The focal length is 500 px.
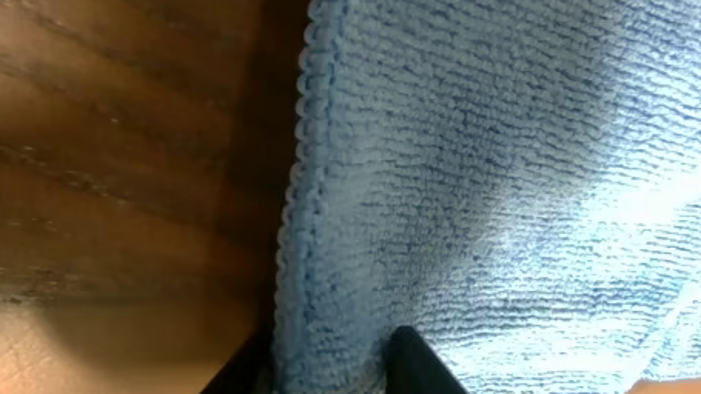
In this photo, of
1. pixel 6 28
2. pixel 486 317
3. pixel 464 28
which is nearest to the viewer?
pixel 6 28

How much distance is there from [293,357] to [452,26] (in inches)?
2.32

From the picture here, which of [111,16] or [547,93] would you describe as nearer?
[111,16]

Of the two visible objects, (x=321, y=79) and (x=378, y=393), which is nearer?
(x=321, y=79)

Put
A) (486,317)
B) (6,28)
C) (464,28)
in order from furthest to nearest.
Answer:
(486,317) → (464,28) → (6,28)

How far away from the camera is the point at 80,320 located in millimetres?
78

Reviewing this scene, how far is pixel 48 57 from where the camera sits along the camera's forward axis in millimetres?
59

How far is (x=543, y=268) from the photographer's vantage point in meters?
0.116

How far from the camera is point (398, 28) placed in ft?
0.243

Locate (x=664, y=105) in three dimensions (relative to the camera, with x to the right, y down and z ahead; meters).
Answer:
(0.066, -0.019, 0.107)

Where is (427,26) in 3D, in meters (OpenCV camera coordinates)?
(0.012, -0.026, 0.076)

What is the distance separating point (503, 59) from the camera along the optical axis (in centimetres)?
8.5

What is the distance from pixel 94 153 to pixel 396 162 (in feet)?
0.152

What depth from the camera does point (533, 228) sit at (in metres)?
0.108

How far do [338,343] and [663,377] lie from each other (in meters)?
0.141

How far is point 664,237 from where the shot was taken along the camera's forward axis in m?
0.132

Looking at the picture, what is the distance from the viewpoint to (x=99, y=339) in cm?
8.1

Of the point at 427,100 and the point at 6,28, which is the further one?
the point at 427,100

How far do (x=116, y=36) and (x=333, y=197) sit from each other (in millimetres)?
38

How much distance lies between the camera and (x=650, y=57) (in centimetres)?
9.9

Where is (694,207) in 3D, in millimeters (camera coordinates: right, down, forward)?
(89, 3, 132)

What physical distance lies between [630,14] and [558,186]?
0.035 meters

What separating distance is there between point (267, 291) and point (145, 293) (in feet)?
0.069
